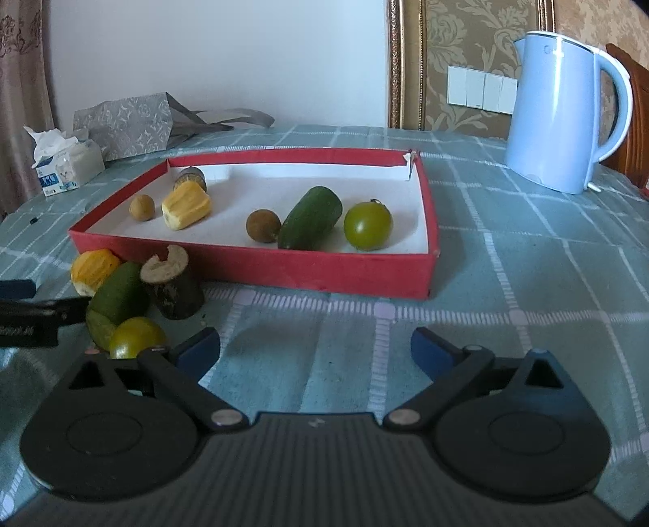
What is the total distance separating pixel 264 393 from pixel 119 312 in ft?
0.33

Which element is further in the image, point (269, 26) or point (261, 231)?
point (269, 26)

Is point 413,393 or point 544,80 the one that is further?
point 544,80

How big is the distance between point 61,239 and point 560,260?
0.54 metres

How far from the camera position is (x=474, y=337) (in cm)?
15.4

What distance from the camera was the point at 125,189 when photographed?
0.968 feet

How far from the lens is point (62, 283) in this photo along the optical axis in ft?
0.69

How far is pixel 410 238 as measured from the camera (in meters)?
0.23

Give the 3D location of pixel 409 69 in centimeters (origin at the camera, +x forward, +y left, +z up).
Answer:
(53.3, -20.1, 40.0)

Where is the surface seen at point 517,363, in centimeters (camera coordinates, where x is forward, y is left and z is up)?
(7.5, -6.3, -3.3)

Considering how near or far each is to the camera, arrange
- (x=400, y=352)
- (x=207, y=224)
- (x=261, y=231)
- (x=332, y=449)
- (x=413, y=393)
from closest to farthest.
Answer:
(x=332, y=449), (x=413, y=393), (x=400, y=352), (x=261, y=231), (x=207, y=224)

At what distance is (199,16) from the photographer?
0.59 metres

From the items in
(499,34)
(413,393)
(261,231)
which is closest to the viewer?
(413,393)

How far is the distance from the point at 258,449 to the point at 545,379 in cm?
7.9

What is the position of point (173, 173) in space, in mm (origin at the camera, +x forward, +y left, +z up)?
(367, 191, 113)

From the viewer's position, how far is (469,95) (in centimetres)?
53.9

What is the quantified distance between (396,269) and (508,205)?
0.714 feet

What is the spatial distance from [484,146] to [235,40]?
66.2 centimetres

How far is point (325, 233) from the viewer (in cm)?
21.8

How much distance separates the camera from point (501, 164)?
39.3 cm

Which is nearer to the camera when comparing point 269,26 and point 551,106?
point 551,106

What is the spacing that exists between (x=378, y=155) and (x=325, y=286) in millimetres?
193

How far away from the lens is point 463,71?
51.0cm
